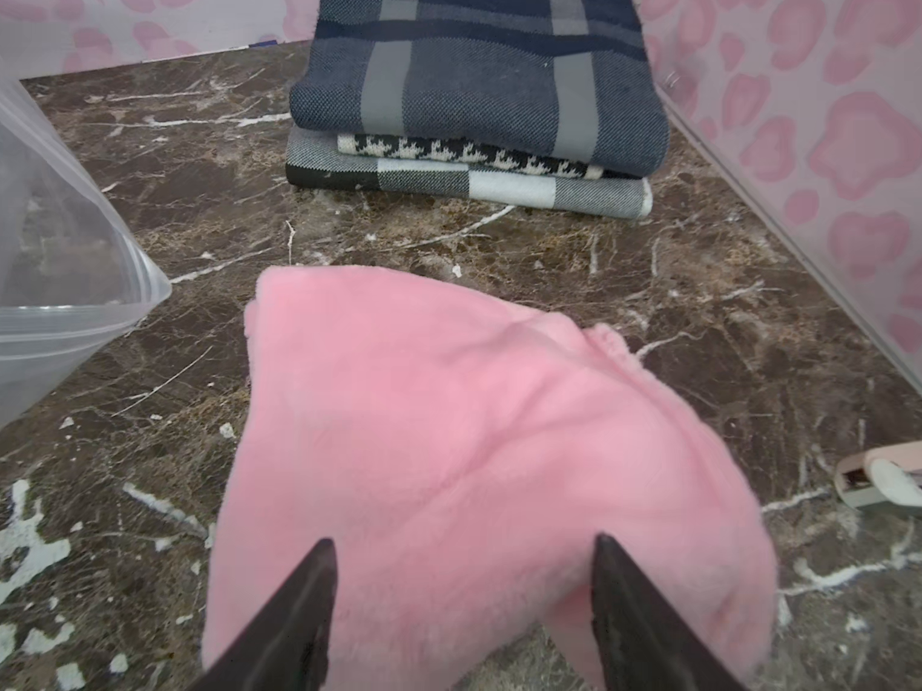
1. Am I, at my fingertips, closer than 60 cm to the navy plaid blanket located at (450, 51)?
yes
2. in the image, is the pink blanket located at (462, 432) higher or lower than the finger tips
In the image, the pink blanket located at (462, 432) appears higher than the finger tips.
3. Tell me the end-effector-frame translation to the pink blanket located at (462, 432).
In the end effector's own frame, reaching the pink blanket located at (462, 432) takes a move of 0.2 cm to the left, 2.3 cm down and 7.1 cm forward.
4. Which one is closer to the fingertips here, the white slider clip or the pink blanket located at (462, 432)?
Considering the white slider clip and the pink blanket located at (462, 432), the one nearest the gripper tips turns out to be the pink blanket.
